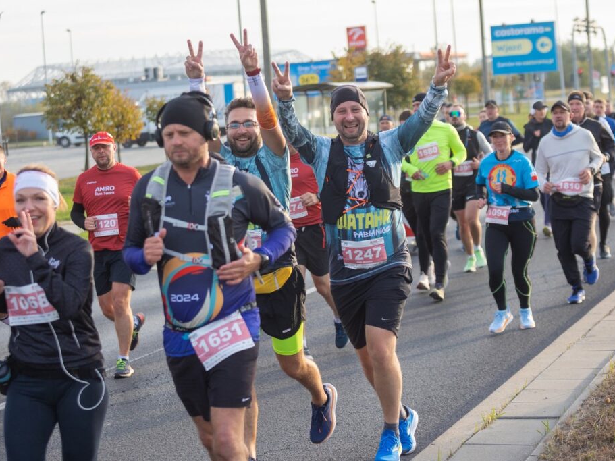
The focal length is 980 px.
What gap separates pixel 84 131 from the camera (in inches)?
1196

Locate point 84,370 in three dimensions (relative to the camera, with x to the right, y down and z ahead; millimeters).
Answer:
(-971, 612, 4269)

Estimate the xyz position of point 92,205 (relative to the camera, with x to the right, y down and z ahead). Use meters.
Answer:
(-1.90, -0.22, 8.65)

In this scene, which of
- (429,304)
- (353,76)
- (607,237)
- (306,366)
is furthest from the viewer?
(353,76)

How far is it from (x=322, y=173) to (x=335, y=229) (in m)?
0.34

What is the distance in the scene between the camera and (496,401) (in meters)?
6.49

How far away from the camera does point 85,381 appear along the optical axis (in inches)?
167

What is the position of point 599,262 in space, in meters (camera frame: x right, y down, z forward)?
(3.82, 0.41, 12.77)

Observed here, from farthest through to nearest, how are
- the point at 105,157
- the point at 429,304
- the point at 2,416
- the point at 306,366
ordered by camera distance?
the point at 429,304, the point at 105,157, the point at 2,416, the point at 306,366

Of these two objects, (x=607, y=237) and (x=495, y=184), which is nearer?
(x=495, y=184)

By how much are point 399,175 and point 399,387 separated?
126 centimetres

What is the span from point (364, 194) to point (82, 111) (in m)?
25.5

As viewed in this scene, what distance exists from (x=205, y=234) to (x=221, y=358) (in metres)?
0.55

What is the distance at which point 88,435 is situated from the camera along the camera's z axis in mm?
4191

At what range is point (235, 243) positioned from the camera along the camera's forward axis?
4.28 metres

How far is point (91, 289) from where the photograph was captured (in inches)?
171

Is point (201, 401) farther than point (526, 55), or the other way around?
point (526, 55)

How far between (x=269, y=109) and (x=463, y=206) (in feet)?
25.5

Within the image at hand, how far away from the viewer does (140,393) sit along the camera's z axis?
758cm

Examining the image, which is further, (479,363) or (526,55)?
(526,55)

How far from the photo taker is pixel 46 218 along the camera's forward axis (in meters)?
4.34

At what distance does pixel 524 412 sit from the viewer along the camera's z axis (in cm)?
601

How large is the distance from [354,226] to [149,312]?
5.90 m
